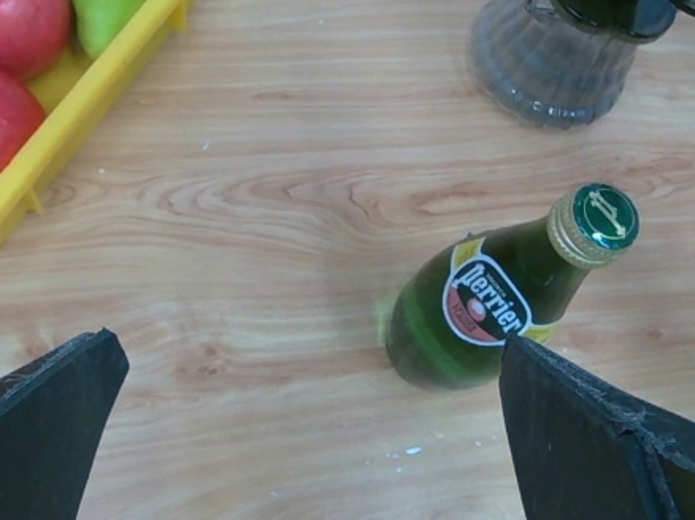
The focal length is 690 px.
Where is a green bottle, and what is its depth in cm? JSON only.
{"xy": [491, 292], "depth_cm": 27.9}
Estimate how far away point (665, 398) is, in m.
0.415
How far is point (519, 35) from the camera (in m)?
0.421
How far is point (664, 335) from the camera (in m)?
0.430
